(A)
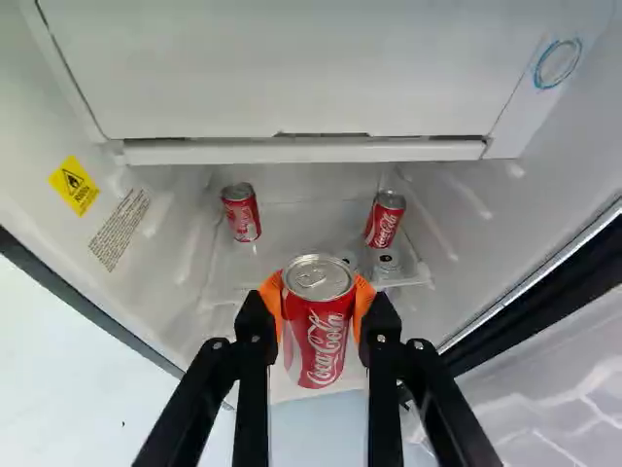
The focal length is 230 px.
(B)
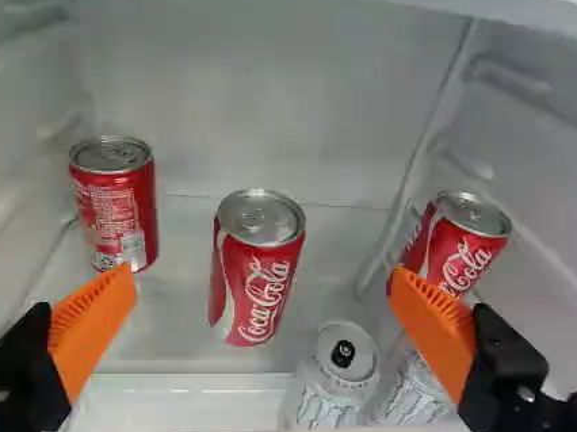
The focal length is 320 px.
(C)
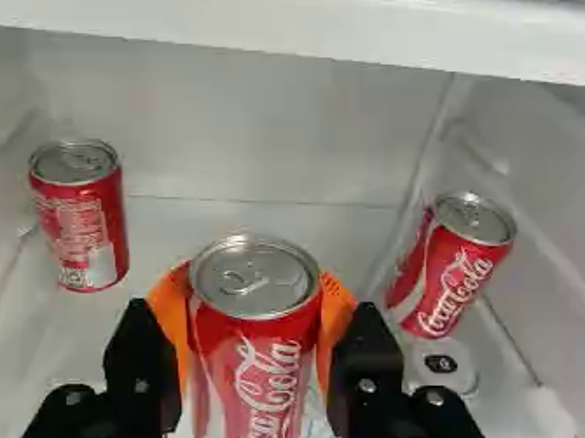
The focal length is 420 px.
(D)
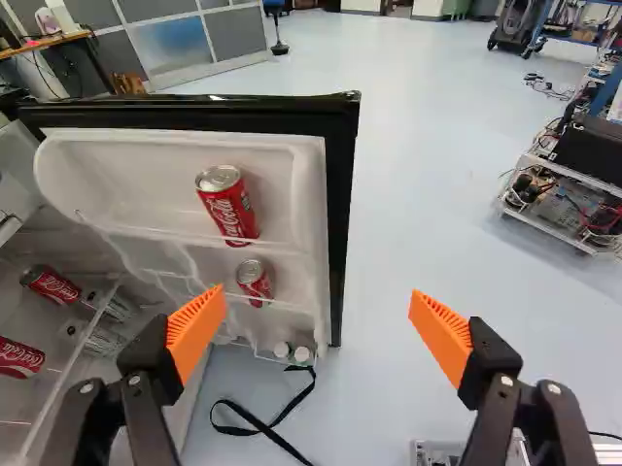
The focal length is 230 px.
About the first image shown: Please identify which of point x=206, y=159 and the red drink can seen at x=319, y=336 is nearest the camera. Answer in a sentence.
Pretty sure it's the red drink can seen at x=319, y=336.
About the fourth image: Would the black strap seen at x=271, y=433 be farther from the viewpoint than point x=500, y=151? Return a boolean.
false
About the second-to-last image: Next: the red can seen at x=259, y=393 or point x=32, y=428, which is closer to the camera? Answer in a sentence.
Point x=32, y=428 is in front.
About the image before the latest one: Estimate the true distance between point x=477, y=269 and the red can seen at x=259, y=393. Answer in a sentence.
I get 174 millimeters.
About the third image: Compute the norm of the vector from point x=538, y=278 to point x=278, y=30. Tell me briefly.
Around 302 millimeters, point to point.
